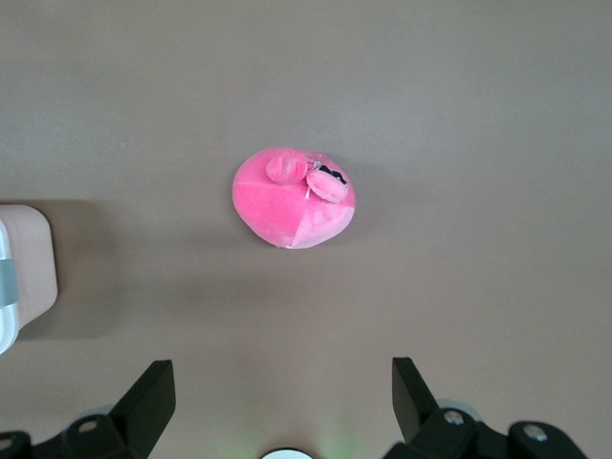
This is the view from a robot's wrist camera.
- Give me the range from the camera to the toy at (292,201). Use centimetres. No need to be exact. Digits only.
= 49
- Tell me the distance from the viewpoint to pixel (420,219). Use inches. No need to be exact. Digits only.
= 26
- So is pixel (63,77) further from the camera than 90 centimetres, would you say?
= no
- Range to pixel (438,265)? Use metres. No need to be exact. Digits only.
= 0.66
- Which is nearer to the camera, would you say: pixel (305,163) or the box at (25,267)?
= pixel (305,163)
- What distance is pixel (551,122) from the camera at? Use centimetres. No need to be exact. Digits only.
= 62
